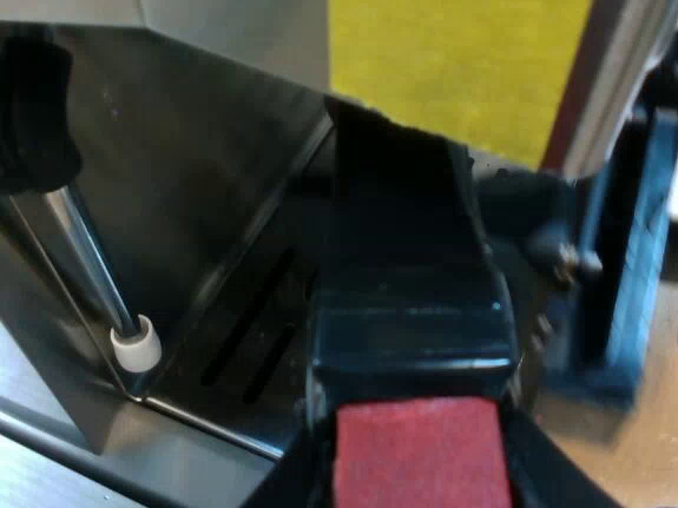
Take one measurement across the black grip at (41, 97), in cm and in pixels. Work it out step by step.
True size ≈ 2.9 cm
Endpoints: (41, 40), (41, 191)
Size in pixels = 191 - 40 = 151 px
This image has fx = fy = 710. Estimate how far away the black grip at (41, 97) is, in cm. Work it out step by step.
Depth = focal length · true size / size in pixels = 710 · 2.9 / 151 = 13.6 cm
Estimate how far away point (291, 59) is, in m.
0.084
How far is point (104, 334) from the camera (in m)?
0.210
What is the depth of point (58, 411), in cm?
22.6
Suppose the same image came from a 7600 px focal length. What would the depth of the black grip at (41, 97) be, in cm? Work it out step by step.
Depth = focal length · true size / size in pixels = 7600 · 2.9 / 151 = 146.0 cm
